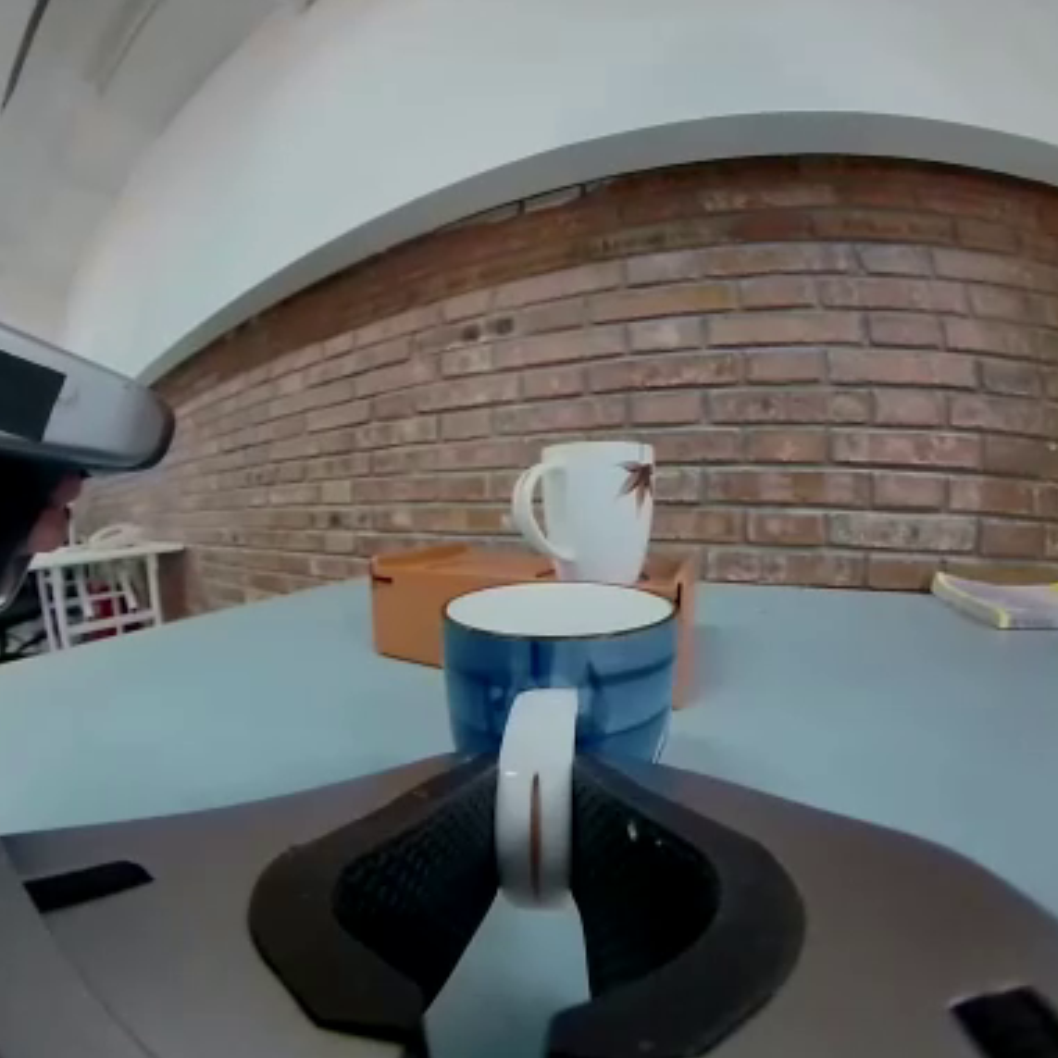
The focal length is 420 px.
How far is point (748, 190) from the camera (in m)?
0.492
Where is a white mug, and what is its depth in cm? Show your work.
Position in the image: (598, 512)
Endpoints: (512, 513), (651, 513)
Apparent span = 651 - 512 = 139 px
Physical span ~ 8.7 cm
Distance from the camera = focal length * physical span / apparent span = 420 * 8.7 / 139 = 26.3 cm
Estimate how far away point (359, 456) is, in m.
0.873
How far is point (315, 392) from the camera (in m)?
0.922
